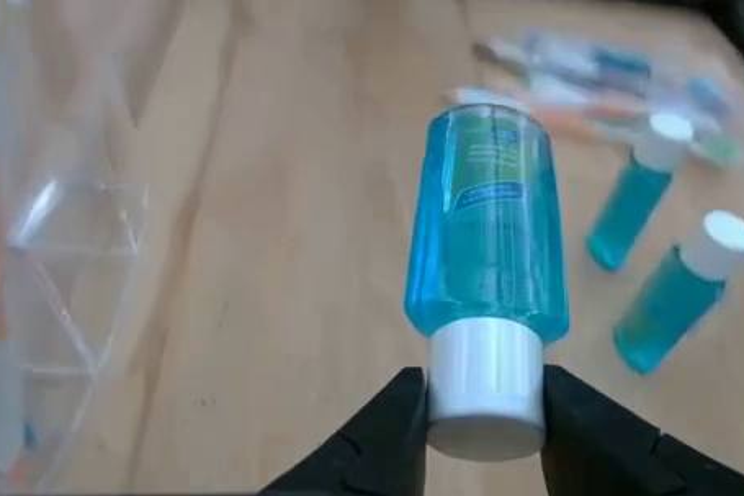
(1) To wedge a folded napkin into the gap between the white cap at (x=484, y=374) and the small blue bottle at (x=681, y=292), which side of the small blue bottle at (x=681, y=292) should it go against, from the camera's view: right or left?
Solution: left
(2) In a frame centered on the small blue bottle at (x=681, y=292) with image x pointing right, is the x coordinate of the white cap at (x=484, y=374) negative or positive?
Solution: negative
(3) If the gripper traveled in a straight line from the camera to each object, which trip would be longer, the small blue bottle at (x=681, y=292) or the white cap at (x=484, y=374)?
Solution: the small blue bottle
